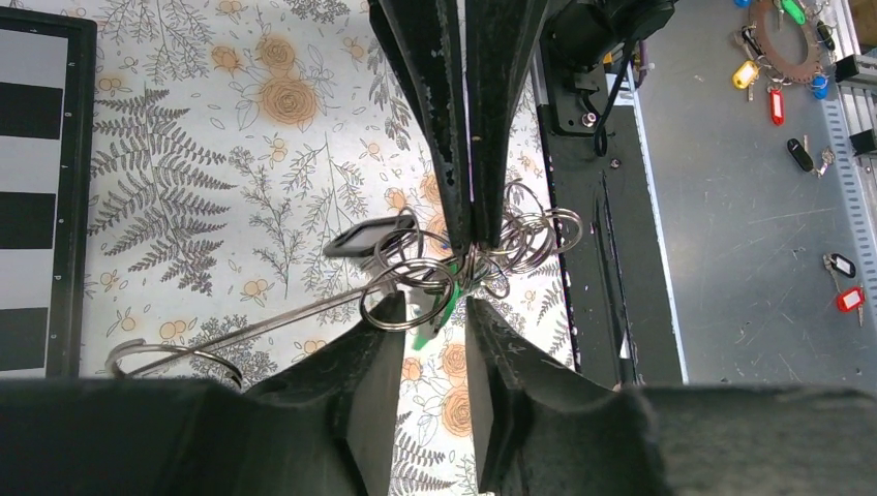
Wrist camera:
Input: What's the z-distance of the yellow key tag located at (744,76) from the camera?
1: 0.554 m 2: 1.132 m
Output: 1
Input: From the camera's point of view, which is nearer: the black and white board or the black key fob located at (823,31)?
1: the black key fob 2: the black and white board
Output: 2
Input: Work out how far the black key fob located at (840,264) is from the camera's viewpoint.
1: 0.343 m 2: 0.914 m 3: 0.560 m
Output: 3
